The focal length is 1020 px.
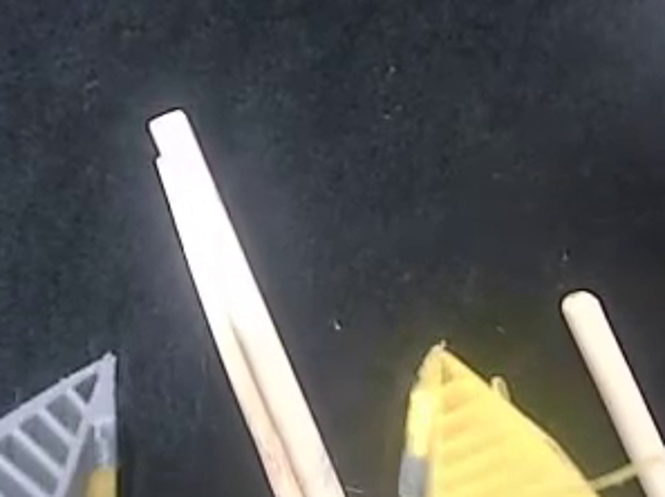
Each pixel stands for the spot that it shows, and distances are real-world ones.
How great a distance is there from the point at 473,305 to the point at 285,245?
0.032 metres

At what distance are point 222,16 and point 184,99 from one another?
1.5 cm

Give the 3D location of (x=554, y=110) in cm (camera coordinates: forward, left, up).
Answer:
(17.1, -3.6, 2.3)

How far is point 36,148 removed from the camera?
0.522ft

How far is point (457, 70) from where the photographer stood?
0.169 meters

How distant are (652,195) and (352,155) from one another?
0.050 meters

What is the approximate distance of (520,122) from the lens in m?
0.170

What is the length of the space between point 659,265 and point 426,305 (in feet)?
0.127

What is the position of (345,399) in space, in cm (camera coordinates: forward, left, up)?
(16.5, -0.2, -2.4)

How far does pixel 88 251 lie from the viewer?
0.160 meters

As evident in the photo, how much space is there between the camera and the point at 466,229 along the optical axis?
0.169 meters

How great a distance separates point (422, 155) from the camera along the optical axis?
0.168 meters

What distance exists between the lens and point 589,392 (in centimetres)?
17.1

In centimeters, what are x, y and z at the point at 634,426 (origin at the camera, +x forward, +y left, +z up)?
(17.1, -4.8, -2.9)

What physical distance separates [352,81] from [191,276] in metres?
0.041

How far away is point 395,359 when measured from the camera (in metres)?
0.167

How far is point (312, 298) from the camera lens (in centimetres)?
16.5

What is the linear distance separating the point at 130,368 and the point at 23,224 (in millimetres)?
29
